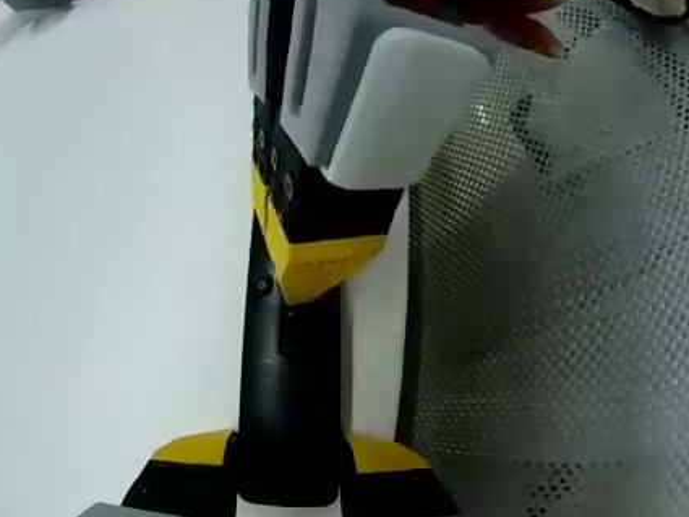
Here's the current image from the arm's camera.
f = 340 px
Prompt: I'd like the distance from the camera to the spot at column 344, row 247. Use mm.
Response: 84 mm.

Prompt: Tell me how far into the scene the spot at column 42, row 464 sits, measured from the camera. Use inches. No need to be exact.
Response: 4 in.

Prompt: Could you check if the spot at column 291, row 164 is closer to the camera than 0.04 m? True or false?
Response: False.

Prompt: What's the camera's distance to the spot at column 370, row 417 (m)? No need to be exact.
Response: 0.13 m.

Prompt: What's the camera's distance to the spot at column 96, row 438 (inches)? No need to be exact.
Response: 4 in.

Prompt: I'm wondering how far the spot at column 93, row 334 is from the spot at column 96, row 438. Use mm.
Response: 49 mm.

